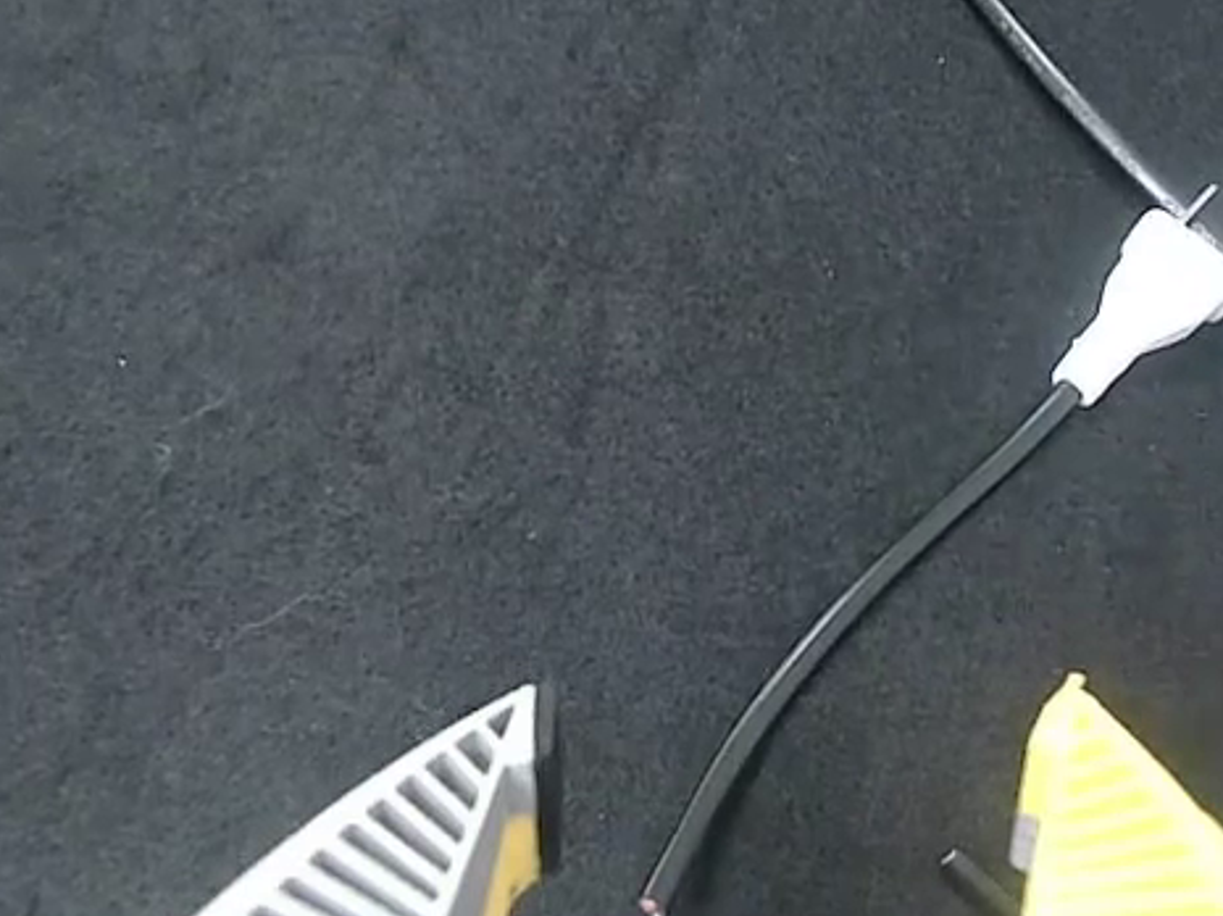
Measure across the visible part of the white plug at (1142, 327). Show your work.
True span ≈ 4.0 cm
Opposite edges: (1089, 403), (1204, 240)
Apparent span = √((1204 - 1089)² + (403 - 240)²) = 199 px
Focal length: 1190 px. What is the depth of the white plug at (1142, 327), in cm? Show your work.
Depth = focal length × true span / apparent span = 1190 × 4.0 / 199 = 23.9 cm
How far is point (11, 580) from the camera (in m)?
0.193
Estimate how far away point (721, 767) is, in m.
0.193
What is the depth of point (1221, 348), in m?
0.236
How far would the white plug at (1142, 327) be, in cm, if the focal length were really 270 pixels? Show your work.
Depth = focal length × true span / apparent span = 270 × 4.0 / 199 = 5.4 cm
